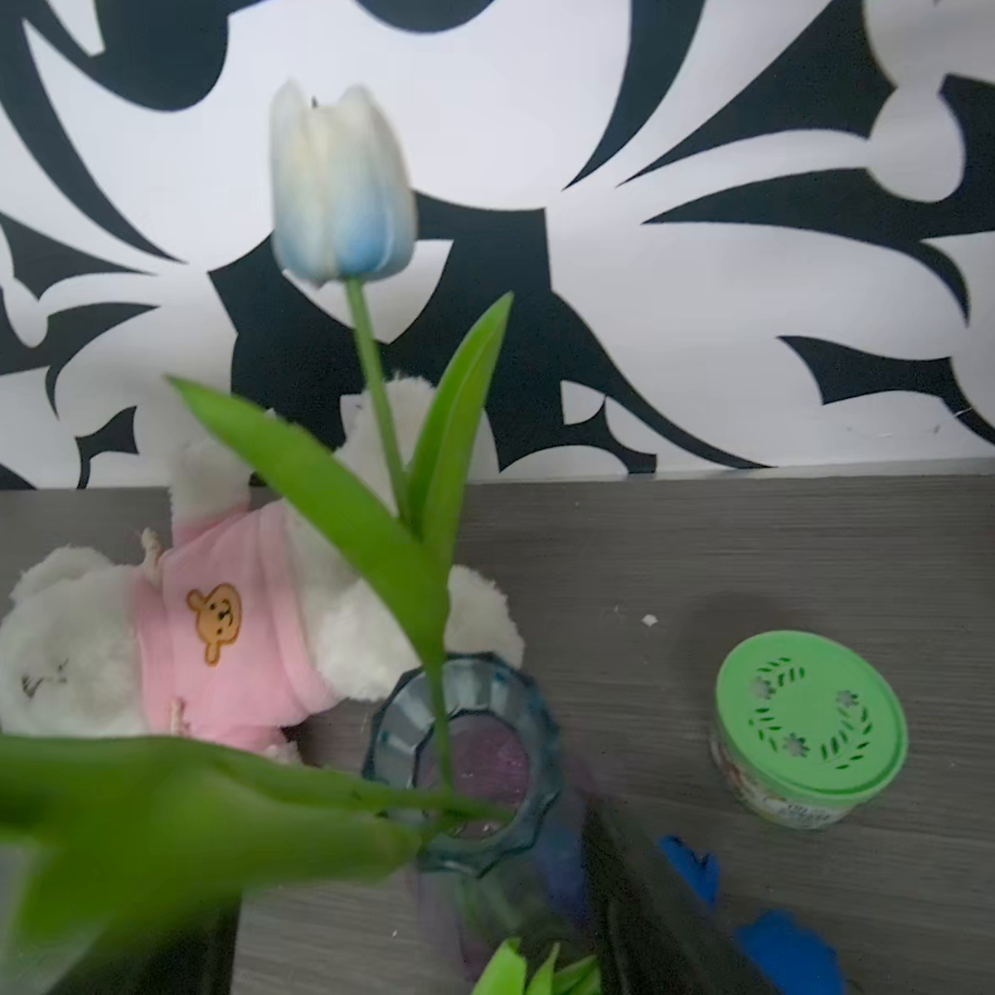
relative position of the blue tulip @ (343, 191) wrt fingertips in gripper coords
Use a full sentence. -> In gripper coordinates, the offset from the fingertips to the blue tulip @ (343, 191) is 23 millimeters to the left, 90 millimeters up and 81 millimeters forward.
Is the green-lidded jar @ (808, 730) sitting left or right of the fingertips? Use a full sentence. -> Relative to my fingers, the green-lidded jar @ (808, 730) is on my right.
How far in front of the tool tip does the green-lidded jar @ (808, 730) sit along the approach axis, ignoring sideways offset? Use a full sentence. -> For the fingertips to be even with the green-lidded jar @ (808, 730), the arm must advance 105 millimeters.
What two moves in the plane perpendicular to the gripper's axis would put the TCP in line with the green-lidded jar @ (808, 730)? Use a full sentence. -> In the tool frame, pointing the fingers straight at the green-lidded jar @ (808, 730) calls for a shift of 151 millimeters to the right and 94 millimeters down.
